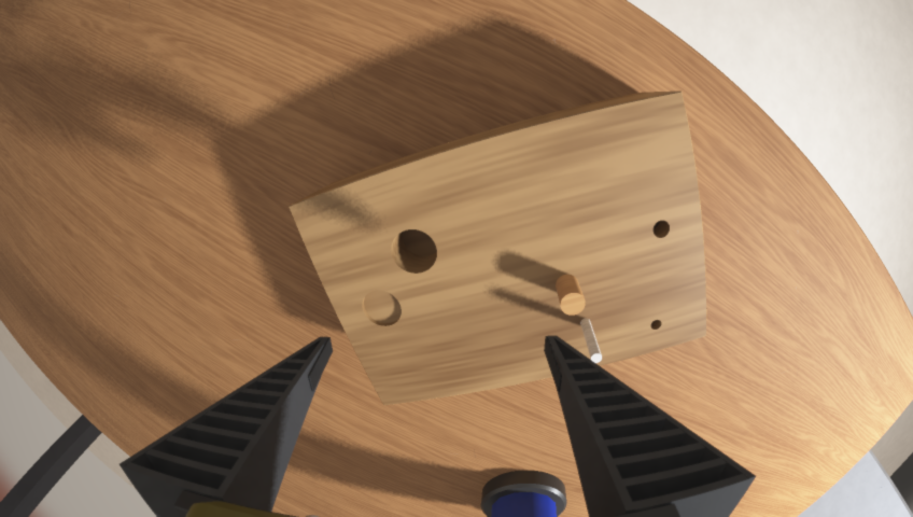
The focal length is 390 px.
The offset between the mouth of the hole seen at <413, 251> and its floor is 1.0 inches.
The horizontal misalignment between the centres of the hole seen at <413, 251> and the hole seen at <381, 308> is 1.6 inches.
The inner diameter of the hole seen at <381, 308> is 0.9 inches.
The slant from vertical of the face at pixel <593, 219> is 90 degrees.
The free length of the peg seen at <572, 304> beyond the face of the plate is 0.8 inches.
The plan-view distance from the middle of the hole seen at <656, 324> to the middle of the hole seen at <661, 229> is 2.2 inches.
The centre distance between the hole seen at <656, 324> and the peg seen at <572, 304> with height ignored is 2.4 inches.
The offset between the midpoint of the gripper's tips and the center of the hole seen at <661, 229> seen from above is 4.4 inches.
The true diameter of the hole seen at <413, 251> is 1.0 inches.
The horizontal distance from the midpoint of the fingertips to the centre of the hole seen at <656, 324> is 4.6 inches.
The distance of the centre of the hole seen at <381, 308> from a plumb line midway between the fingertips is 1.8 inches.
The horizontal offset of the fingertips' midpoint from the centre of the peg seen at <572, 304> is 2.3 inches.
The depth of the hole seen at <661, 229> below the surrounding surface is 0.6 inches.
